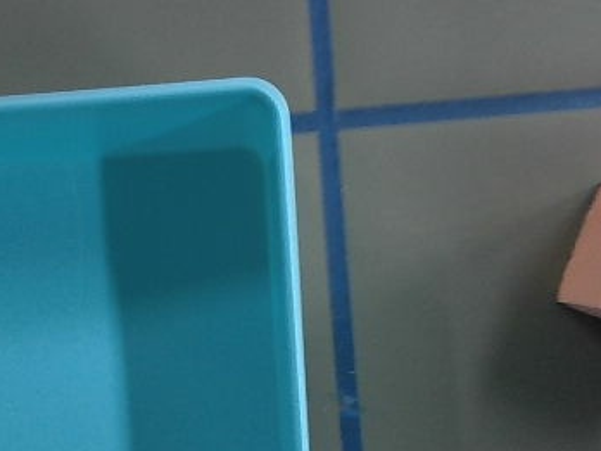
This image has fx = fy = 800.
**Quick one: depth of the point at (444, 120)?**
Approx. 388 mm

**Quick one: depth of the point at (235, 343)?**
Approx. 383 mm

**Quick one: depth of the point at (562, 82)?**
Approx. 389 mm

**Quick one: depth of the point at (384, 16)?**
Approx. 389 mm

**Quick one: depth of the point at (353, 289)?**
Approx. 386 mm

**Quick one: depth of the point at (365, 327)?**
Approx. 385 mm

